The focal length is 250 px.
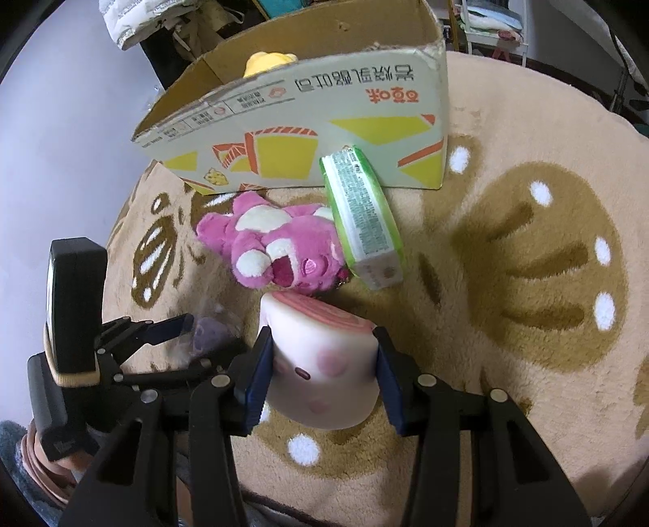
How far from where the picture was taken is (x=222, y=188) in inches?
8.84

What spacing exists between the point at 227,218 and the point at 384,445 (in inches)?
7.71

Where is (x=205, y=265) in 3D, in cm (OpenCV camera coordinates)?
(-11.5, -0.4, 22.6)

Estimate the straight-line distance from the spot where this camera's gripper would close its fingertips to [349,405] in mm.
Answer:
39

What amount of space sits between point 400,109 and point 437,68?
32 mm

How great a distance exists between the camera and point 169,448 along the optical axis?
5.0 cm

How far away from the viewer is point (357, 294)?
16.4 cm

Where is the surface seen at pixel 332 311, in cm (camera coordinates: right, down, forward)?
(0.5, 2.0, 12.1)

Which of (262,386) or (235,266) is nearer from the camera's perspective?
(262,386)

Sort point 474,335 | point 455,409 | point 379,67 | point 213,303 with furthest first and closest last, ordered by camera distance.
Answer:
point 213,303 > point 474,335 > point 379,67 > point 455,409

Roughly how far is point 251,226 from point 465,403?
15.8 cm

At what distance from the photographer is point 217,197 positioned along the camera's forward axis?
0.248 m

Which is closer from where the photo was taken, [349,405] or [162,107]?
[349,405]

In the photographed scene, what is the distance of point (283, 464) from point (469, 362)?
0.157m

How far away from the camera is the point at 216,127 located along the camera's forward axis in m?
0.136

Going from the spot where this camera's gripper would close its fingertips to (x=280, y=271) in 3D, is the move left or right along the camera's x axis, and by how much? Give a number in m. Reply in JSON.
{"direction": "left", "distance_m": 0.026}

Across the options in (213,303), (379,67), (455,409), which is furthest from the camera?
(213,303)

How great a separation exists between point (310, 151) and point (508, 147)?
16.2 cm

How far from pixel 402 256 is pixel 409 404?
72mm

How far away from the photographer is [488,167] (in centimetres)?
14.8

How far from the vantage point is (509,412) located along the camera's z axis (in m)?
0.052

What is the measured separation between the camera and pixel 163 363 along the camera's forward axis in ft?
0.712

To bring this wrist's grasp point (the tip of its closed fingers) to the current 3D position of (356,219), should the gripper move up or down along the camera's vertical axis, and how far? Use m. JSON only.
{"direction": "up", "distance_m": 0.061}

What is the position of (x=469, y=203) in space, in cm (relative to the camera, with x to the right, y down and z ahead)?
(10.1, -4.6, 14.8)

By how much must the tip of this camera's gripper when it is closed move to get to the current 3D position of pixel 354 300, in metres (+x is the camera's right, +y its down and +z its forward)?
(0.020, -0.016, 0.035)

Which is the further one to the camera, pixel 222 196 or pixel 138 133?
pixel 222 196

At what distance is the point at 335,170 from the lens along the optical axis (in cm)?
13.5
